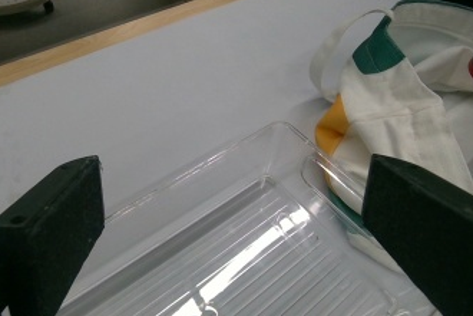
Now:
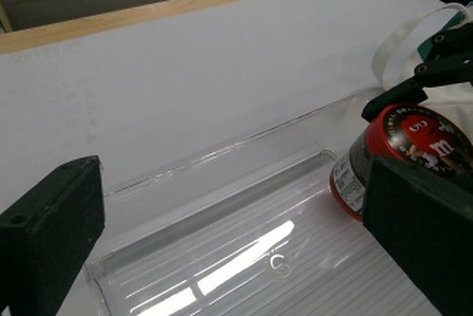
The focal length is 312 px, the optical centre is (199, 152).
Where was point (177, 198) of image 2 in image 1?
[101, 255]
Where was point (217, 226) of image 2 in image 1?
[143, 281]
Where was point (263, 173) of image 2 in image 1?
[196, 212]
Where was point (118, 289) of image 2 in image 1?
out of view
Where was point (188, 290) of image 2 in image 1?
out of view
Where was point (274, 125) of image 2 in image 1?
[210, 155]
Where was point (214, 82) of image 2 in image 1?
[148, 115]
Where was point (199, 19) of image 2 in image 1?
[136, 46]
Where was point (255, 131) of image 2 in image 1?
[190, 165]
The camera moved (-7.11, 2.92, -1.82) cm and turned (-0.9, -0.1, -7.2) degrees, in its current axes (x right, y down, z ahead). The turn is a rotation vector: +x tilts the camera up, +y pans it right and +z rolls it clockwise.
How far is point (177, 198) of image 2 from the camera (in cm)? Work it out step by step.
Same point in image 1: (101, 255)
Lens distortion: small
With the camera's turn undone = (101, 255) rotated by (0.9, 0.1, 7.2) degrees = (90, 237)
Parallax in x = 90 - 177 = -87 px
Pixels from centre = 90 - 199 = -109 px
Depth = (focal length × move right - pixels from centre × move ahead) / parallax = (312 × (-7.11) - (-109) × (-1.82)) / (-87) = (-2218.32 - 198.38) / (-87) = -2416.7 / (-87) = 27.8 cm
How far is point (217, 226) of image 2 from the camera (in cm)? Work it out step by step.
Same point in image 1: (143, 281)
Lens distortion: small
With the camera's turn undone = (143, 281) rotated by (0.9, 0.1, 7.2) degrees = (129, 267)
Parallax in x = 129 - 217 = -88 px
Pixels from centre = 129 - 199 = -70 px
Depth = (focal length × move right - pixels from centre × move ahead) / parallax = (312 × (-7.11) - (-70) × (-1.82)) / (-88) = (-2218.32 - 127.4) / (-88) = -2345.72 / (-88) = 26.7 cm
